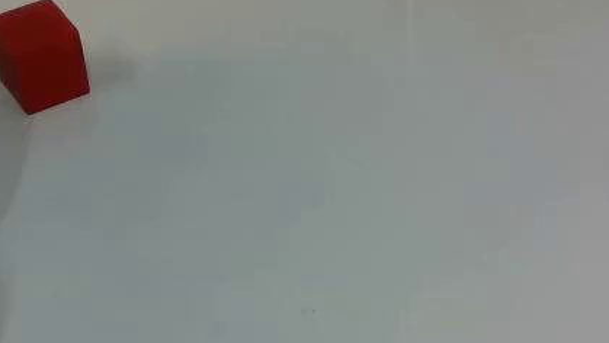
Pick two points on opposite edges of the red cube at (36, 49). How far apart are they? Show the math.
Actual size ≈ 6.8 cm
Edge pixels: (22, 5), (55, 105)
Size in the image = sqrt((55 - 22)^2 + (105 - 5)^2) = 105 px
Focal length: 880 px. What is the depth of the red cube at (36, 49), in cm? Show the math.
Distance from the camera = focal length * actual size / size in the image = 880 * 6.8 / 105 = 57.0 cm
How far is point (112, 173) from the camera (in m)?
0.57
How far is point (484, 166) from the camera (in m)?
0.57
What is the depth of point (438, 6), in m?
0.69
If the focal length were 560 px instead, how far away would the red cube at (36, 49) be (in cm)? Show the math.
Distance from the camera = focal length * actual size / size in the image = 560 * 6.8 / 105 = 36.3 cm
